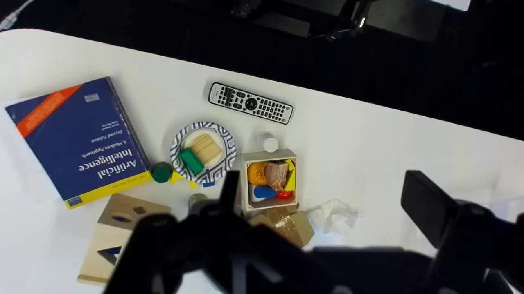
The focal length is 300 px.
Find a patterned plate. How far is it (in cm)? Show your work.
Pixel: (226, 143)
Opposite edges: (180, 175), (225, 128)
Size in pixels = √((225 - 180)² + (175 - 128)²) = 65 px
Actual size ≈ 15.5 cm
Distance = focal length × actual size / size in pixels = 300 × 15.5 / 65 = 71.5 cm
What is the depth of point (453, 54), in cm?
167.2
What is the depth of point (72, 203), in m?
0.656
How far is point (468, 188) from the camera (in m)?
1.001
